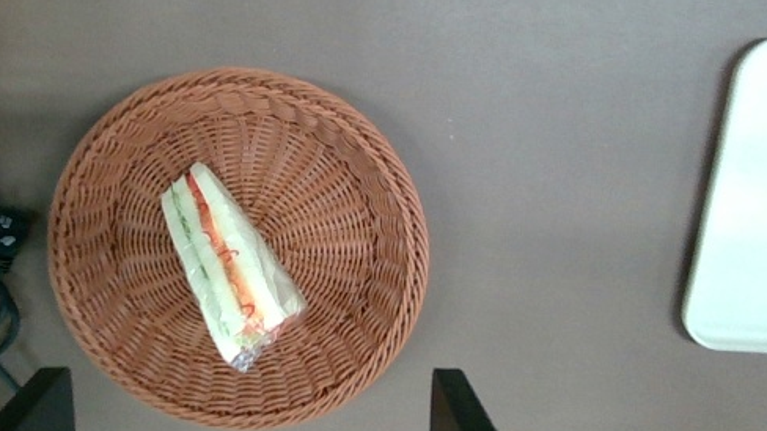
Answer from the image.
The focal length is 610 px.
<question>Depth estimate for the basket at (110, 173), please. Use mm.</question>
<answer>482 millimetres</answer>
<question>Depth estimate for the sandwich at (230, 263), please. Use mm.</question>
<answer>426 millimetres</answer>
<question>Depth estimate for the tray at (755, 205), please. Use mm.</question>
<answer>504 millimetres</answer>
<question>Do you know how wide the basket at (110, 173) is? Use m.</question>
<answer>0.289 metres</answer>
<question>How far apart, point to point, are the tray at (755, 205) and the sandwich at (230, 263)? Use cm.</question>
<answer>43.6 centimetres</answer>
